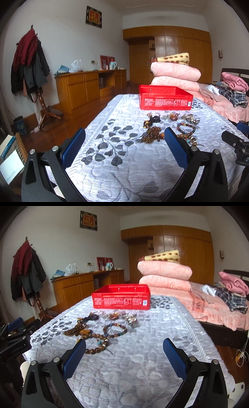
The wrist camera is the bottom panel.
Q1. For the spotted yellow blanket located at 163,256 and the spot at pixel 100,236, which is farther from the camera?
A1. The spot at pixel 100,236.

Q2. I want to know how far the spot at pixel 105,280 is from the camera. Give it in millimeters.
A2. 2496 mm.

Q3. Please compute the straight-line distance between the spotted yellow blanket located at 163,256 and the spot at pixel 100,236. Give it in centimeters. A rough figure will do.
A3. 253 cm.

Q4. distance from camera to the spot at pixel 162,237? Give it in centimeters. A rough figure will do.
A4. 248 cm.

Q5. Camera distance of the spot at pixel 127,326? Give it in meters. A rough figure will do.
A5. 0.28 m.

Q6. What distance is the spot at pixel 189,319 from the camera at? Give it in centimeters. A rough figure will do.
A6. 28 cm.

